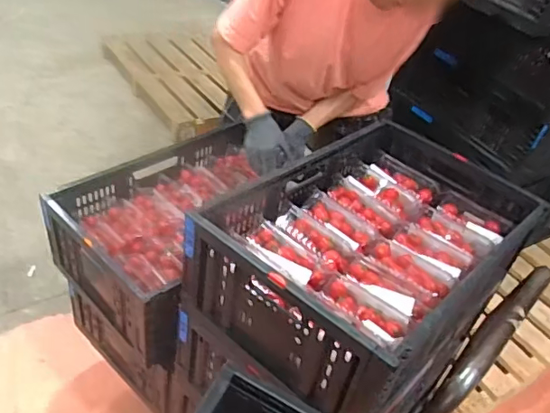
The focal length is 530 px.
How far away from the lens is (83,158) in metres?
2.449

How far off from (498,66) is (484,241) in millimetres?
800

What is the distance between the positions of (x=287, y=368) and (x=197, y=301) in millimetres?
199

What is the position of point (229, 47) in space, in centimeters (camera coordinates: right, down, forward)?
(-10.7, -37.4, 124.5)

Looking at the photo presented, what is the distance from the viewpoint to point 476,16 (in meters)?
1.619

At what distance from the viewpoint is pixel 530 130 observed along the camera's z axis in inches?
67.64

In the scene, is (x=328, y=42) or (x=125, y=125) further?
(x=125, y=125)

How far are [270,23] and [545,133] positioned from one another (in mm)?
1035

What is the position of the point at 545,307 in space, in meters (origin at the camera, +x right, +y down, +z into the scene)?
(1.037, 0.387, 2.016)

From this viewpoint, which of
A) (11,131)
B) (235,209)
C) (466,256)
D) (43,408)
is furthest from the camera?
(11,131)

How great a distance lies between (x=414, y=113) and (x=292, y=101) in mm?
718

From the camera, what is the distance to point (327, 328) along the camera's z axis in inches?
28.24

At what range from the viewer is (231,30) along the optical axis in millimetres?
1214

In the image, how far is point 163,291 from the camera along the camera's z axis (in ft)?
3.282

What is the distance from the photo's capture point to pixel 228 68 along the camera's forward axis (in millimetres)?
1272

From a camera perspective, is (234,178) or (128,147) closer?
(234,178)

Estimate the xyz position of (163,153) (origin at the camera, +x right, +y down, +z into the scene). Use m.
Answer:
(-0.304, -0.144, 1.425)

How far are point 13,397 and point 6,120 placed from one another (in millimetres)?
1587

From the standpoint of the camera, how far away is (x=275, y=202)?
990 mm

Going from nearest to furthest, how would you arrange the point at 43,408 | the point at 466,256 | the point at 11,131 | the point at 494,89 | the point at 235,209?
1. the point at 235,209
2. the point at 466,256
3. the point at 43,408
4. the point at 494,89
5. the point at 11,131

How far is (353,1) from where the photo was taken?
3.791 ft

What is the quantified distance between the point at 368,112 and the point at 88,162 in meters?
1.461

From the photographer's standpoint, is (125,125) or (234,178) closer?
(234,178)
